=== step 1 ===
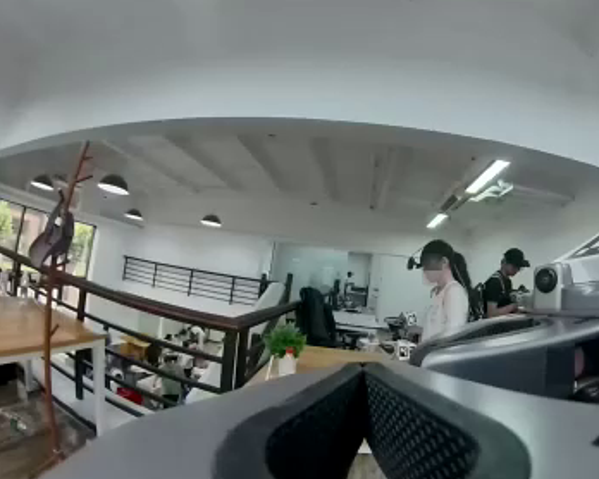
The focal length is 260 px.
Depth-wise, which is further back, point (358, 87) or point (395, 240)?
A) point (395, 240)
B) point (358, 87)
A)

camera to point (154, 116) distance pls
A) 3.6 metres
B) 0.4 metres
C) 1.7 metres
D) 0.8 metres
C)

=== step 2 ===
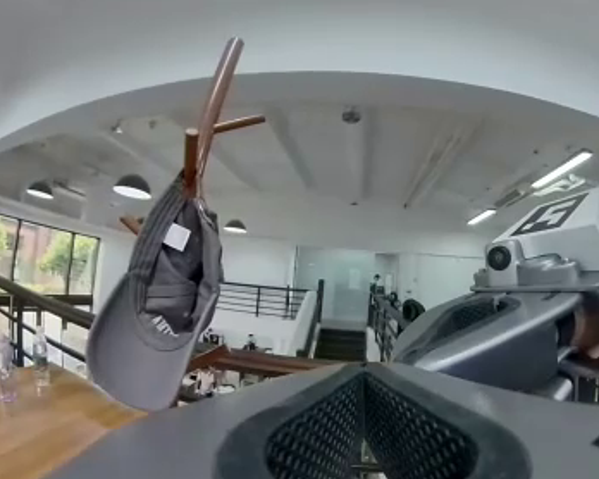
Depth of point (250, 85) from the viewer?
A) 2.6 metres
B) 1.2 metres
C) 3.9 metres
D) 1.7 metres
B)

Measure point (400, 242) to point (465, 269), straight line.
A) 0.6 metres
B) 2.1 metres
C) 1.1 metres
B)

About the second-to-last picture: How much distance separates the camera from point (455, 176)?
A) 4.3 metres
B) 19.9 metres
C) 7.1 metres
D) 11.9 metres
A)

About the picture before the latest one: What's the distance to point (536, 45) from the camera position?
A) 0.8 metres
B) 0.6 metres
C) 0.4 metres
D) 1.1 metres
D)

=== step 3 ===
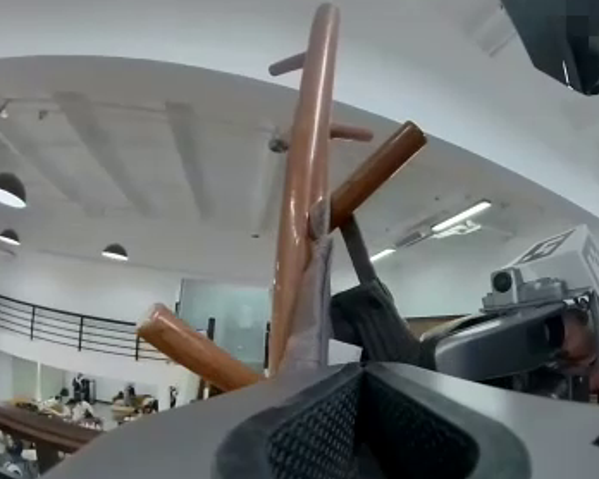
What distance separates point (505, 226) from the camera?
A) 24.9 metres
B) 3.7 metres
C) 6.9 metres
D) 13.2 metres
B)

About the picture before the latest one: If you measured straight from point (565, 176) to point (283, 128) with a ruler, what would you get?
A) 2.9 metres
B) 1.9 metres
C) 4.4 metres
C)

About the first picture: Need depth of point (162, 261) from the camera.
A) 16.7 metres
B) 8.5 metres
B)

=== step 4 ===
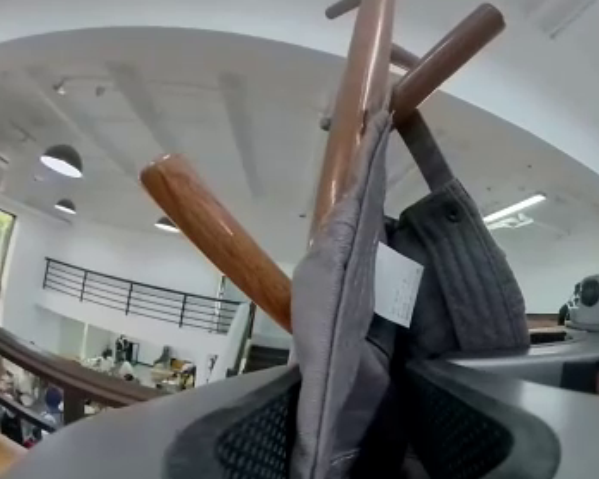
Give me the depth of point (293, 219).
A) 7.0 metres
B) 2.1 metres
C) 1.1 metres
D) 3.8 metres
A)

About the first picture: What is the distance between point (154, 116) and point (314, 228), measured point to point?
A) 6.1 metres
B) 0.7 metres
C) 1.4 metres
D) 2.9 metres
A)

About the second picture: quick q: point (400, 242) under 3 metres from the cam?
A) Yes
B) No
B)

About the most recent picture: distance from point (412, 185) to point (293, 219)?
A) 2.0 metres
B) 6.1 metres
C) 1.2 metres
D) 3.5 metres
D)

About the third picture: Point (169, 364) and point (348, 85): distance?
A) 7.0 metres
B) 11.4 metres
A)

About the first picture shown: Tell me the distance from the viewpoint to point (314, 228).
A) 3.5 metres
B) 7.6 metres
B)

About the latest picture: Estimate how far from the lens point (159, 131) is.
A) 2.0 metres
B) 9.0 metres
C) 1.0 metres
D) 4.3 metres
D)

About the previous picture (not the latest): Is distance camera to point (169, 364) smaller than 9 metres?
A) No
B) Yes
B)

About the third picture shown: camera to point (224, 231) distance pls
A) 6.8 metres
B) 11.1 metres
A)

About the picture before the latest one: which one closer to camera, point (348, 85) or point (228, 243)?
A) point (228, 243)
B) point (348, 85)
B)

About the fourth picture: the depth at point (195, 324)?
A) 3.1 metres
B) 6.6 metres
B)

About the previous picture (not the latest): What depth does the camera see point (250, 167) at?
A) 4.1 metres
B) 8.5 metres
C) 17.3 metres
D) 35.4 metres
A)

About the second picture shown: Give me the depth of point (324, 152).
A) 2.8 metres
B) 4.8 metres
B)

